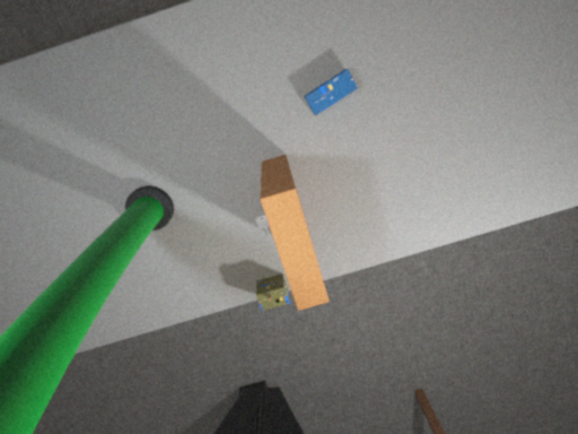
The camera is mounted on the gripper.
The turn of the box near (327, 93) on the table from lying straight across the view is 32°.
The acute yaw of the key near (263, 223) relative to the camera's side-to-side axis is 71°.
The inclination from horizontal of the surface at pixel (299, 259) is 0°.
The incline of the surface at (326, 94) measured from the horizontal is 0°.
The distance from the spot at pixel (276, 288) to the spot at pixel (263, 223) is 13.8 centimeters.
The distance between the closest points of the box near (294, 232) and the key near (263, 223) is 2.1 centimeters.
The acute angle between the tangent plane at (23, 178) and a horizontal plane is 0°.
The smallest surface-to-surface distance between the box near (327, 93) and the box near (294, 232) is 9.1 centimeters.
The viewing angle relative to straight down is 21°.
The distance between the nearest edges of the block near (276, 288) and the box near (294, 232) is 7.3 centimeters.
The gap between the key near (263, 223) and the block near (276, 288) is 9.7 centimeters.
